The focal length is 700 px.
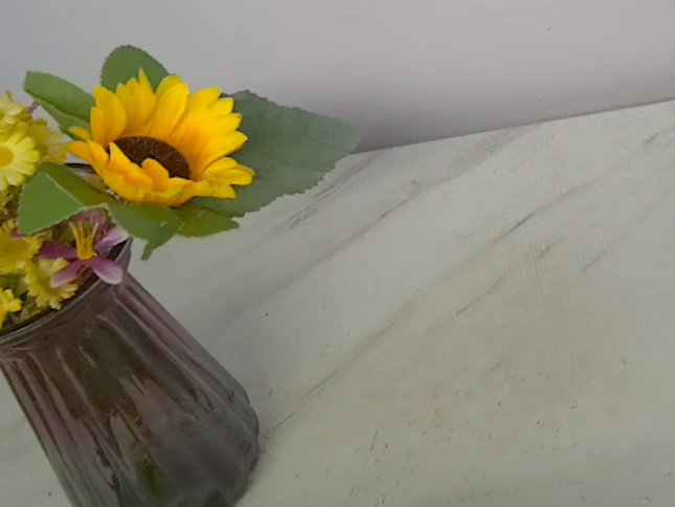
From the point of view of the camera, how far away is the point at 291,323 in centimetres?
59.9

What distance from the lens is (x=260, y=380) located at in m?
0.574

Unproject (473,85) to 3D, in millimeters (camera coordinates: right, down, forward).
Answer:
(130, -150, 663)

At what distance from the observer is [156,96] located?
0.352m

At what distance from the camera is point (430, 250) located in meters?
0.609

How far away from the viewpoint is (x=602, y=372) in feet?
1.637

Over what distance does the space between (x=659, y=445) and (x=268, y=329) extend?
0.305m

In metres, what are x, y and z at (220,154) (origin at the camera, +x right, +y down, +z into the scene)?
(-0.047, -0.043, 0.342)

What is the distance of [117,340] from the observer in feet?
1.349

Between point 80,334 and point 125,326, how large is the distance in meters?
0.025

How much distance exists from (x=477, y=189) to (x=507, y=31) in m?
0.139

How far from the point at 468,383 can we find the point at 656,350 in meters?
0.141

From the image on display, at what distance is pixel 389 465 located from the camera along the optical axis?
1.661 feet

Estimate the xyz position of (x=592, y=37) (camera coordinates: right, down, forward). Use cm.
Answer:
(24.0, -19.0, 62.2)

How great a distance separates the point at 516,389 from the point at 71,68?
0.445 metres

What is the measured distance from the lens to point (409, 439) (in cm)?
51.3

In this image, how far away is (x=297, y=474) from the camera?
1.711 ft

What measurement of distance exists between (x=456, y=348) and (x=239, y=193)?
26.0 centimetres
